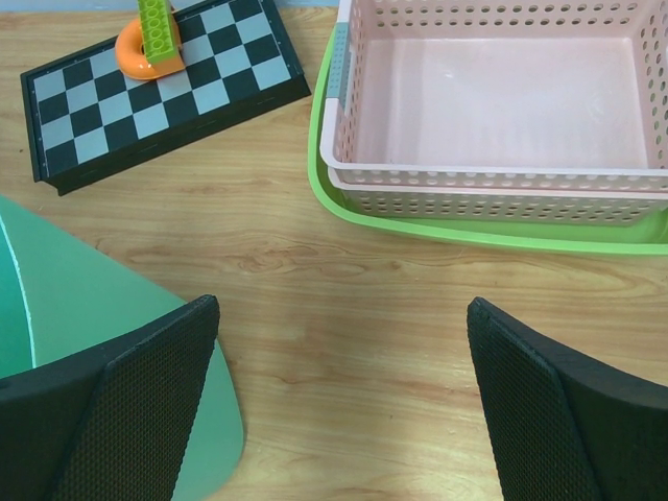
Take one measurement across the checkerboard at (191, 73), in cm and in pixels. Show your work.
Physical size ~ 31.5 cm
Edge pixels: (29, 139), (287, 35)
Size in pixels = sqrt((287 - 29)**2 + (139 - 35)**2) = 278 px
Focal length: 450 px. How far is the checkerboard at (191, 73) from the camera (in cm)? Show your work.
Distance = focal length * physical size / size in pixels = 450 * 31.5 / 278 = 51.0 cm
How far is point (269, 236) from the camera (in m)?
0.470
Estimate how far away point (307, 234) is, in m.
0.466
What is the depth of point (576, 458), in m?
0.074
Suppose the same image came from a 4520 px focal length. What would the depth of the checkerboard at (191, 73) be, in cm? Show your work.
Distance = focal length * physical size / size in pixels = 4520 * 31.5 / 278 = 512.2 cm
